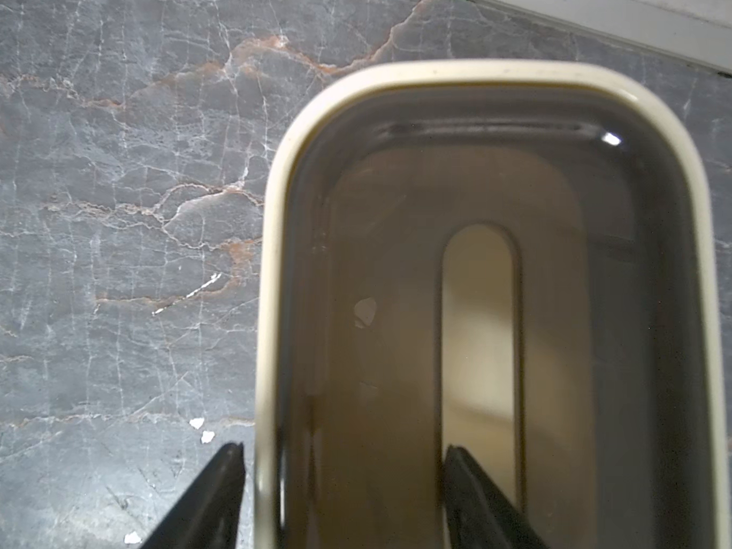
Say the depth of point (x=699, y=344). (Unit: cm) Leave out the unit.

9.5

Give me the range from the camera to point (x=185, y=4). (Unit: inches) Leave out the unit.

6.2

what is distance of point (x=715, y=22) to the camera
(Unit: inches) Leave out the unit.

7.0

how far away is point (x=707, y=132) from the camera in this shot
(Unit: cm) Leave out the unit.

17.1

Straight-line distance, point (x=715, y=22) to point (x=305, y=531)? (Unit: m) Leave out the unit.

0.267

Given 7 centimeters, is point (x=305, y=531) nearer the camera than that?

No.

